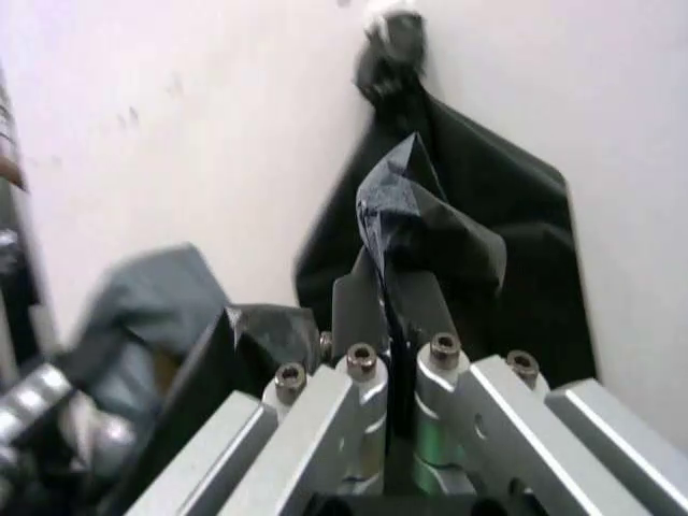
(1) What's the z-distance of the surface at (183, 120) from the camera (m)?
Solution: 0.525 metres
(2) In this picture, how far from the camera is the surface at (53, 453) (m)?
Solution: 0.168 metres
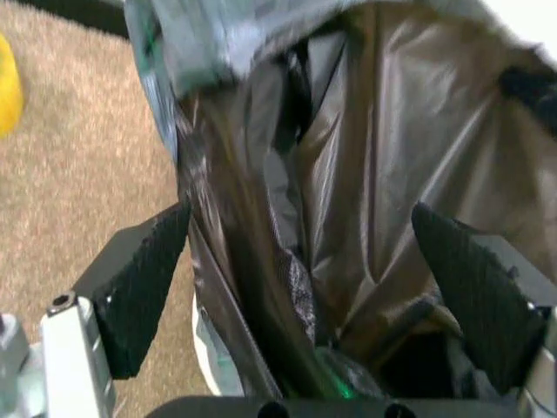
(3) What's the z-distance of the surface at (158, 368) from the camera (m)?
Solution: 0.312 metres
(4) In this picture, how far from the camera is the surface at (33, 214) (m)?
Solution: 0.308 metres
